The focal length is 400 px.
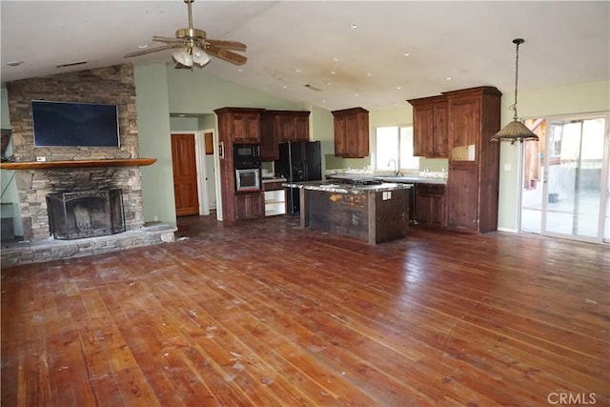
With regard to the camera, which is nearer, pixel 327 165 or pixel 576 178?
pixel 576 178

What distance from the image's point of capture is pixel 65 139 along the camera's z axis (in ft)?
20.5

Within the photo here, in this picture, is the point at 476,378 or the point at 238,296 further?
the point at 238,296

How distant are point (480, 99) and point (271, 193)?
483cm

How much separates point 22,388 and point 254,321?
1690 millimetres

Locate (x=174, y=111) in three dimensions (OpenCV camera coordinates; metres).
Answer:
(-2.77, -1.95, 8.54)

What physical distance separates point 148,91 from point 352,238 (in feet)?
14.9

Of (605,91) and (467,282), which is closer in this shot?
(467,282)

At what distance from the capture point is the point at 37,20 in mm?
3404

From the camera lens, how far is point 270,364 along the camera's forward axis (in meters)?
2.85

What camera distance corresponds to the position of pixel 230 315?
370cm

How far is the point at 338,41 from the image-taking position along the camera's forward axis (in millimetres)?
5770

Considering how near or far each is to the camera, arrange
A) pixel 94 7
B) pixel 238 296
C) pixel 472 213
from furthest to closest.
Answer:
pixel 472 213 > pixel 238 296 > pixel 94 7

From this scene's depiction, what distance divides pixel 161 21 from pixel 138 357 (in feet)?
11.6

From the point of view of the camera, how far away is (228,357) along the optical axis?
2.95 m

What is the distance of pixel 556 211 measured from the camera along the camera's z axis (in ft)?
21.4

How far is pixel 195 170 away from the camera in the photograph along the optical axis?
972 centimetres

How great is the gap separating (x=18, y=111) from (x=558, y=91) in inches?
321

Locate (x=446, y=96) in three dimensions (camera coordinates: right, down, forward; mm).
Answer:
(2526, -1905, 7148)

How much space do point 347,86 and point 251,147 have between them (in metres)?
2.48

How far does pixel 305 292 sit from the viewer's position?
14.0ft

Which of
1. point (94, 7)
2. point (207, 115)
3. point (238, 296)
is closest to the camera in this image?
point (94, 7)

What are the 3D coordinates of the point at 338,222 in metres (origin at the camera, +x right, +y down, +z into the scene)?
(0.58, 0.33, 6.89)
